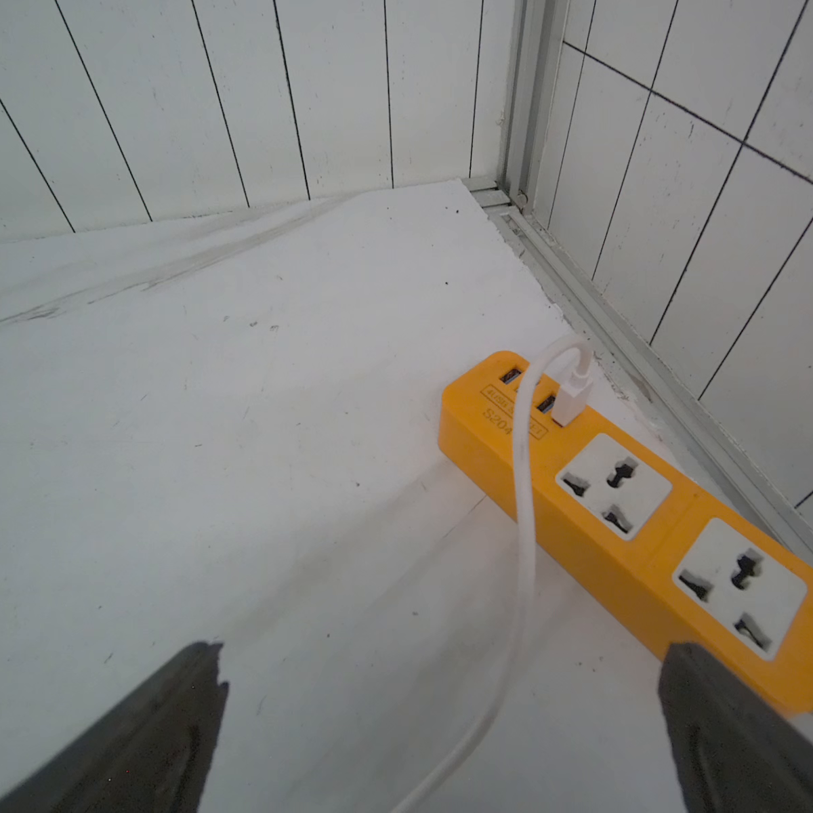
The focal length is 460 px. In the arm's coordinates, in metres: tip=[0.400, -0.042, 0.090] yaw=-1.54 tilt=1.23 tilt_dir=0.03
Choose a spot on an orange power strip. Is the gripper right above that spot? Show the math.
Orange power strip: at (681, 568)
Spot straight below the gripper: (445, 746)
Offset right in the picture ≈ 0.081 m
Offset up in the picture ≈ 0.045 m
Picture right, in the arm's axes = (cos(yaw), sin(yaw)) = (cos(-1.54), sin(-1.54)) = (0.031, -1.000)
Picture up, in the arm's axes = (-sin(yaw), cos(yaw)) = (1.000, 0.031)
Move = offset right × picture right + offset up × picture up = 0.081 × (0.031, -1.000) + 0.045 × (1.000, 0.031) = (0.048, -0.080) m
Target = tip + move = (0.400, -0.042) + (0.048, -0.080) = (0.448, -0.122) m
Distance to move = √(0.048² + (-0.080)²) = 0.093 m
Lined up (within 0.02 m)? 0.093 ≥ 0.02, so no
